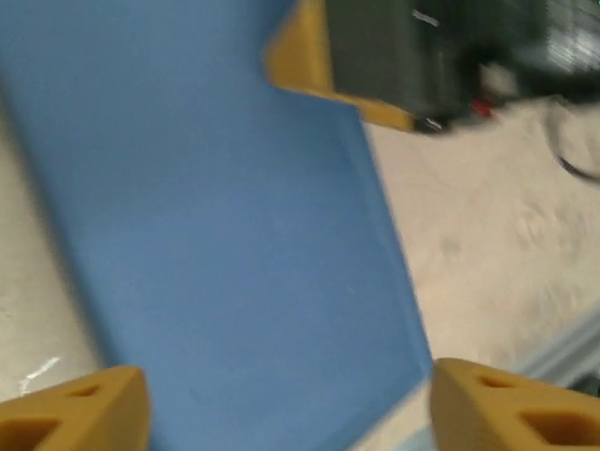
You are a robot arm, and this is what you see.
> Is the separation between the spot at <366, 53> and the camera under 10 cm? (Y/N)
N
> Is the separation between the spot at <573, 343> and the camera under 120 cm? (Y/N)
Y
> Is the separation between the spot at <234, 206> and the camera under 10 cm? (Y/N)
N
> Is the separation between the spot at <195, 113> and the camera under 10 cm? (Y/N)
N
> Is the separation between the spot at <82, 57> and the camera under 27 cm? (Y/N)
Y
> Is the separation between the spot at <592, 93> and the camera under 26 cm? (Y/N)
Y
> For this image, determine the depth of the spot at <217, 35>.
19.2 cm
